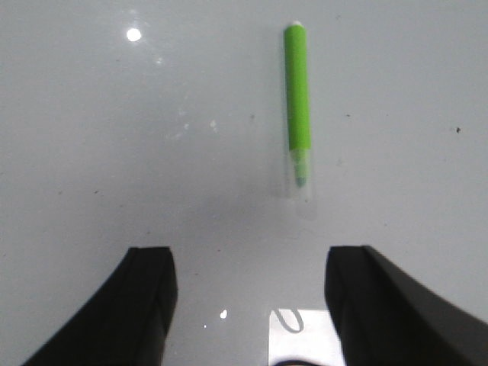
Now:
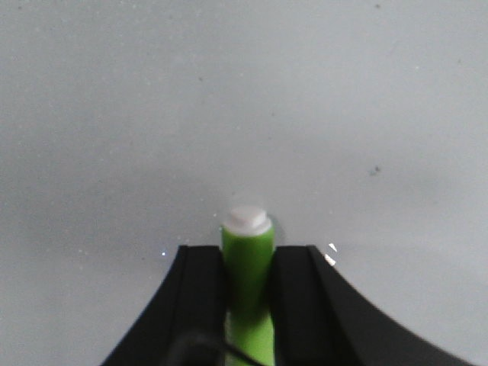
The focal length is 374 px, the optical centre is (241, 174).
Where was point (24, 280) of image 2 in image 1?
[187, 67]
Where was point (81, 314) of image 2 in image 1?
[210, 83]
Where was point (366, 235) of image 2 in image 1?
[334, 46]
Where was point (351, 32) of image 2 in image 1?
out of view
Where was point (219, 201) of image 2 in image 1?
[271, 33]
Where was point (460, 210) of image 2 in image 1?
[372, 35]
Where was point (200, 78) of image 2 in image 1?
out of view
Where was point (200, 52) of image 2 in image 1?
out of view
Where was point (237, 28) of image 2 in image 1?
out of view
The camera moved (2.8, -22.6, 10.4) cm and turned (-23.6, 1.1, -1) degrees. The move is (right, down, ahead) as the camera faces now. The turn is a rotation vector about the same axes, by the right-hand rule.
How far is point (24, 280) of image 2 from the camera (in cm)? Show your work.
In image 1: (187, 67)
Lens distortion: small
Without the rotation = (187, 67) rotated by (23.6, -1.1, 1) degrees = (169, -137)
Disparity in y = -137 − 280 = -417 px
Pixels from centre = -137 − 174 = -311 px
Depth = (focal length × move down − pixels from centre × move ahead) ÷ disparity = (374 × (-22.6) − (-311) × 10.4) ÷ (-417) = (-8452.4 − (-3234.4)) ÷ (-417) = -5218 ÷ (-417) = 12.5 cm
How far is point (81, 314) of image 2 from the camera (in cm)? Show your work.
In image 1: (210, 83)
Lens distortion: small
Without the rotation = (210, 83) rotated by (23.6, -1.1, 1) degrees = (198, -112)
Disparity in y = -112 − 314 = -426 px
Pixels from centre = -112 − 174 = -286 px
Depth = (focal length × move down − pixels from centre × move ahead) ÷ disparity = (374 × (-22.6) − (-286) × 10.4) ÷ (-426) = (-8452.4 − (-2974.4)) ÷ (-426) = -5478 ÷ (-426) = 12.9 cm
